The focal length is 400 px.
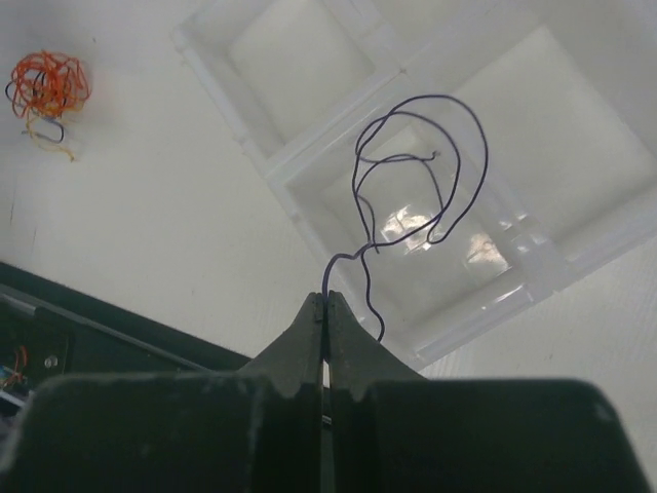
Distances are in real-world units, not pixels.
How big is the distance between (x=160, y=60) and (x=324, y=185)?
22.2cm

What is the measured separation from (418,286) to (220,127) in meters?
0.24

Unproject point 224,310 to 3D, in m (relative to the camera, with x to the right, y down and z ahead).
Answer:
(-0.104, 0.058, 0.394)

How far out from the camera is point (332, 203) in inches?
13.93

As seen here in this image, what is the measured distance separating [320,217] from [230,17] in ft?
0.65

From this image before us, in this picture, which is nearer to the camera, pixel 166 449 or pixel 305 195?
pixel 166 449

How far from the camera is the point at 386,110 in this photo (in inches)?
10.37

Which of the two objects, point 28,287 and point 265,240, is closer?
point 265,240

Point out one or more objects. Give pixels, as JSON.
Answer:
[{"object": "clear divided tray", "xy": [308, 154]}, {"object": "single dark blue cable", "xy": [452, 196]}]

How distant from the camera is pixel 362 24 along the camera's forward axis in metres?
0.26

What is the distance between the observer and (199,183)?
394mm

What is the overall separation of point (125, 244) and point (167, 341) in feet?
0.37

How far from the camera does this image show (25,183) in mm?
462

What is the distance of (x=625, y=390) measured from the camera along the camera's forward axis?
297 millimetres

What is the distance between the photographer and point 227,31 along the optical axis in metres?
0.36

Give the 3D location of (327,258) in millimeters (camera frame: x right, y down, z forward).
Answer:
(-1, 4, 277)

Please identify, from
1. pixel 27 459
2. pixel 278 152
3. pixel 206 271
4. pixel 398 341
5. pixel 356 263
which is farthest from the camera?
pixel 206 271

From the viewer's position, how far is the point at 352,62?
34.0 cm
